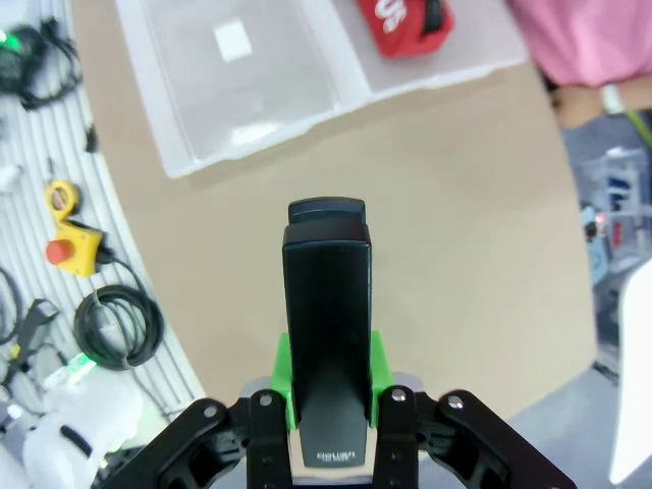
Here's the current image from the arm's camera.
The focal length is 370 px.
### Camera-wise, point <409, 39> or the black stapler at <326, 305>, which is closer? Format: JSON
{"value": "black stapler at <326, 305>"}

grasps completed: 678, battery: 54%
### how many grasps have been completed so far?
678 grasps have been completed.

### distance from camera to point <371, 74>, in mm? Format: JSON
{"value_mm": 413}

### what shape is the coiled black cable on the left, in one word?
round

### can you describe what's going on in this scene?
a gripper with black arms and green fingertips is holding a black object above a tan tabletop. there's a clear plastic bin with a red item in it at the top, and cables and a yellow control with a red button sit off to the left. someone in pink is partly visible in the top right corner.

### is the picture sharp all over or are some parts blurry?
the middle is fairly clear, but the edges look soft and a bit blurry.

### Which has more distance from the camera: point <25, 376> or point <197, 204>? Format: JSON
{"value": "point <25, 376>"}

